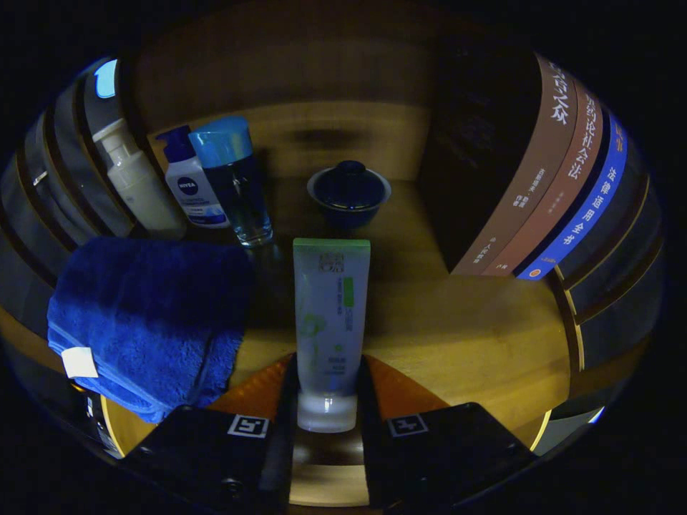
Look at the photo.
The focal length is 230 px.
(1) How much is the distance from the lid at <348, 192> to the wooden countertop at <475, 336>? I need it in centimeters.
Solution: 17.0 cm.
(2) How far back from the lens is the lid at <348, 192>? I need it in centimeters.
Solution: 18.3 cm.
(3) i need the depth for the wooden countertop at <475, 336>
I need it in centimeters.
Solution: 16.0 cm.
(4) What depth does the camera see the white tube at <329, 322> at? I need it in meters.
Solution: 0.107 m.
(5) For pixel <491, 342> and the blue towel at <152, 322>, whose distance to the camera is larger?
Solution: Pixel <491, 342>.
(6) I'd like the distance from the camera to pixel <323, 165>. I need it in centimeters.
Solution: 26.9 cm.
